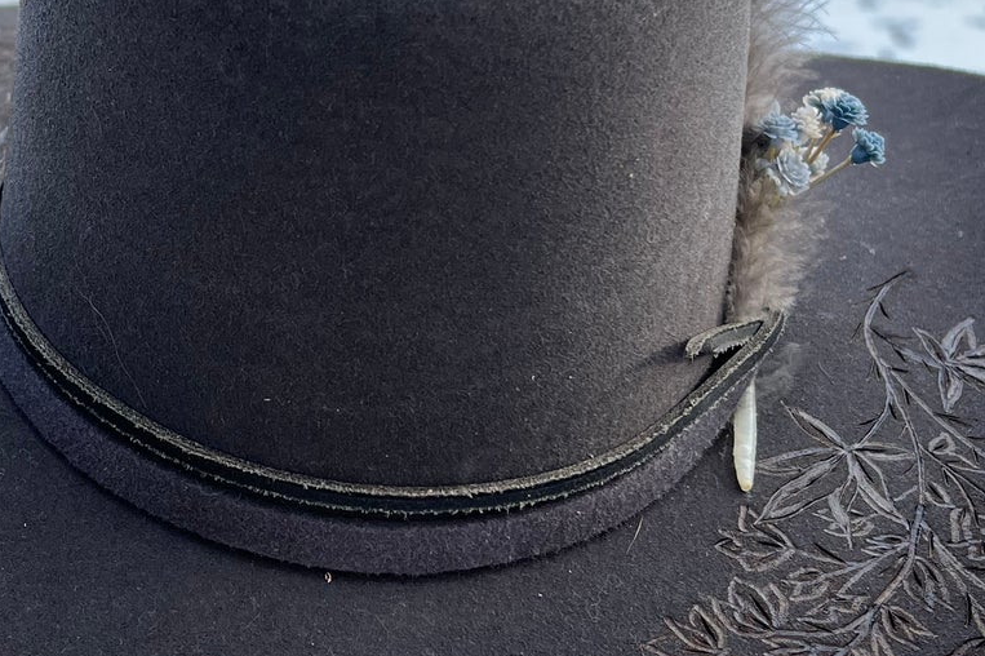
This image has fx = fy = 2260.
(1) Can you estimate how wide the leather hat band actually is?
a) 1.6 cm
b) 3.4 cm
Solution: a) 1.6 cm
